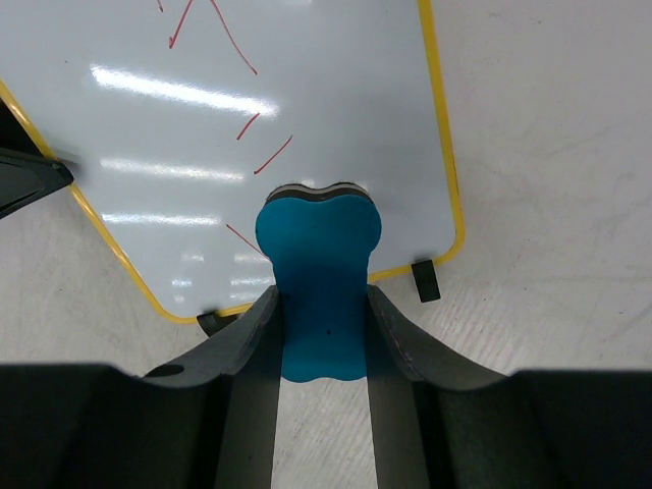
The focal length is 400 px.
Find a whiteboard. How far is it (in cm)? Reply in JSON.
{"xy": [320, 84], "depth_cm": 20.2}
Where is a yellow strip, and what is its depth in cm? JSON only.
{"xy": [435, 76], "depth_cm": 20.2}
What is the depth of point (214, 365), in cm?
7.7
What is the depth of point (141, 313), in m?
0.321
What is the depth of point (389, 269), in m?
0.263
